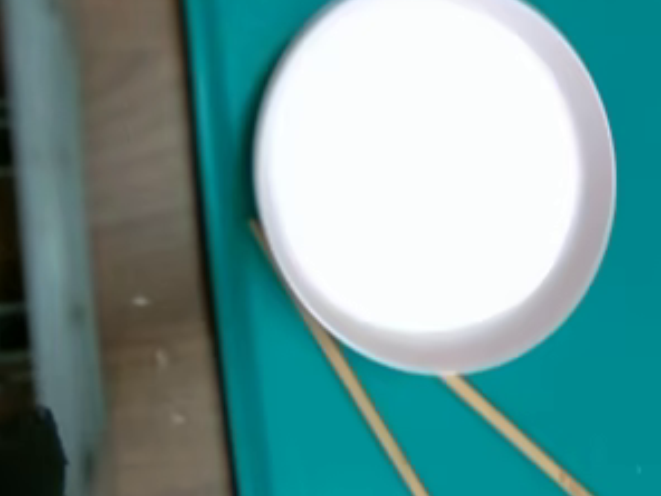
depth of the spot at (583, 94)
Roughly is fine.
=> 0.36 m.
depth of the spot at (275, 412)
Roughly is fine.
=> 0.34 m.
depth of the spot at (604, 237)
Roughly is fine.
=> 0.36 m.
depth of the spot at (150, 217)
Roughly is fine.
=> 0.33 m.
depth of the spot at (34, 483)
Roughly is fine.
=> 0.10 m.
depth of the spot at (508, 3)
Roughly is fine.
=> 0.35 m.
Taking depth into account, what's the distance between the spot at (34, 483) and the spot at (604, 237)? Roughly is fine.
=> 0.32 m.
